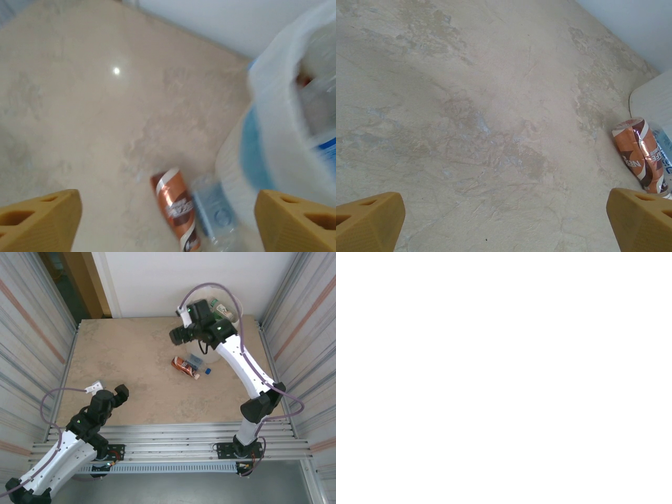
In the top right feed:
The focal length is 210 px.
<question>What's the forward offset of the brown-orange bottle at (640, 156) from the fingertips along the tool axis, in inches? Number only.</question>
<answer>8.9</answer>
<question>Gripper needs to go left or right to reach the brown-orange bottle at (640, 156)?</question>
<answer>right</answer>
